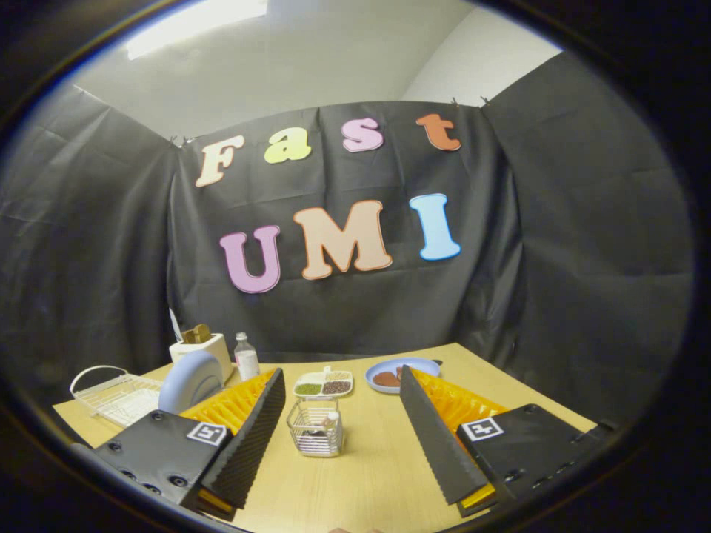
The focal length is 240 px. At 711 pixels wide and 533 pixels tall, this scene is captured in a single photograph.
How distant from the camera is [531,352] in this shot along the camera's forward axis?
0.742 m

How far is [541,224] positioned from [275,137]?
4.283ft

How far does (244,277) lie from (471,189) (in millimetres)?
1091

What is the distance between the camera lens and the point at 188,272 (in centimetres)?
96.3

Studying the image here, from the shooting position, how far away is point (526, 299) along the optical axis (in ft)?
2.658

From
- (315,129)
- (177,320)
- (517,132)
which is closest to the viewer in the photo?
(517,132)

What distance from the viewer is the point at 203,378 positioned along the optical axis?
0.915ft

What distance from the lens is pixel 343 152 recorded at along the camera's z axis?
3.314ft

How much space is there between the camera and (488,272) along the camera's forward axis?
2.868ft

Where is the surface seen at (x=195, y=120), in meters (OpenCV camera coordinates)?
(-1.056, -1.156, 1.056)

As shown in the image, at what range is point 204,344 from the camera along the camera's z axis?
22.32 inches

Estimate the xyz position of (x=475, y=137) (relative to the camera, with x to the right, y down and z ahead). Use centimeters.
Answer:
(59.3, -73.8, 92.6)

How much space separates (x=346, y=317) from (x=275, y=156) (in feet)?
3.033

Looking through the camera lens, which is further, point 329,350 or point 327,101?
point 327,101

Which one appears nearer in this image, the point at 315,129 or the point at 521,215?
the point at 521,215

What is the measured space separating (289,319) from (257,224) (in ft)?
1.628

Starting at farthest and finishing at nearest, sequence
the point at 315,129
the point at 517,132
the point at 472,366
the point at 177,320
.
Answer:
the point at 315,129 > the point at 177,320 > the point at 517,132 > the point at 472,366

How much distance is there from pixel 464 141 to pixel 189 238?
1.453 meters

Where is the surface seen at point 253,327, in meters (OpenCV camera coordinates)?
(-0.453, 0.309, 0.981)

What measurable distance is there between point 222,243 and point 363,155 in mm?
795

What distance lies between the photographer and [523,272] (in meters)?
0.831

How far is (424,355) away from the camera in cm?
73.0

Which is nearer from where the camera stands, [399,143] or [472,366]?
[472,366]
